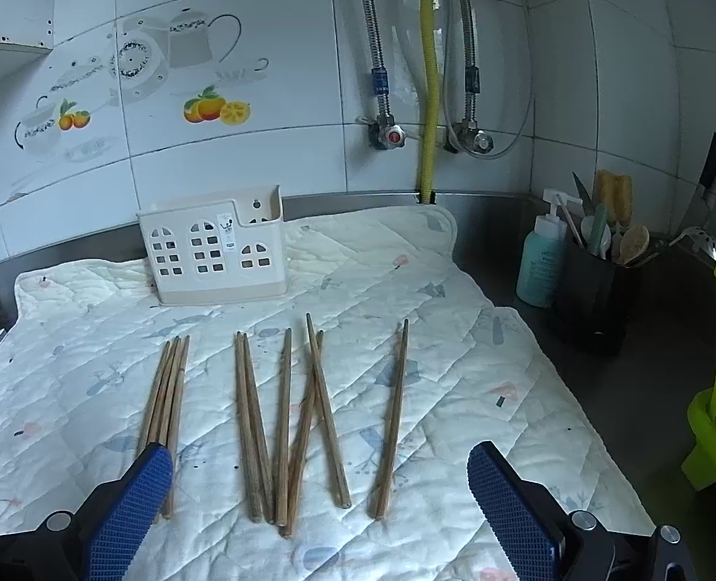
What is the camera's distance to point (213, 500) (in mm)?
206

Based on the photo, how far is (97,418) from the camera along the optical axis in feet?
0.873

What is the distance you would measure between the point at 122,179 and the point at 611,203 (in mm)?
711

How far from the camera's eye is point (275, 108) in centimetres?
47.9

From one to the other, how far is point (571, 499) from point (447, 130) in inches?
20.32

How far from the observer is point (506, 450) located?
244 millimetres

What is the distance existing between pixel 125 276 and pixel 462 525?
56.2 cm

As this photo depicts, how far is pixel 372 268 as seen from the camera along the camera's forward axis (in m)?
0.553

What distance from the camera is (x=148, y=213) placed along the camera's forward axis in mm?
411

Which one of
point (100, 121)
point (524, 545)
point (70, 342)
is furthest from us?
point (100, 121)

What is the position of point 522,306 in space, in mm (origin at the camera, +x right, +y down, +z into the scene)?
(231, 15, 476)

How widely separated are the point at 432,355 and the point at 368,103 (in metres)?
0.378

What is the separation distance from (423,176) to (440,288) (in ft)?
0.598

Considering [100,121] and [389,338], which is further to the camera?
[100,121]

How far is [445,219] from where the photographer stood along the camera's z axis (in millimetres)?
555

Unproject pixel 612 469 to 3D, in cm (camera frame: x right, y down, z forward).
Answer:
(21.5, 13.4, 21.8)

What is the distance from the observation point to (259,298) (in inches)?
18.70

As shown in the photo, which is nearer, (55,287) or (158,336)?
(158,336)

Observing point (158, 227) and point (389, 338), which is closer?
point (389, 338)

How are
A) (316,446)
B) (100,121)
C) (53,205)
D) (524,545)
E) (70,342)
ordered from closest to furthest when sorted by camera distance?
(524,545), (316,446), (70,342), (100,121), (53,205)

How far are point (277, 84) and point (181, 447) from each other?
0.482 m

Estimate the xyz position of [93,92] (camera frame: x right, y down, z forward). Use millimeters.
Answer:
(-394, -335, 398)

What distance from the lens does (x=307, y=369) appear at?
341 millimetres
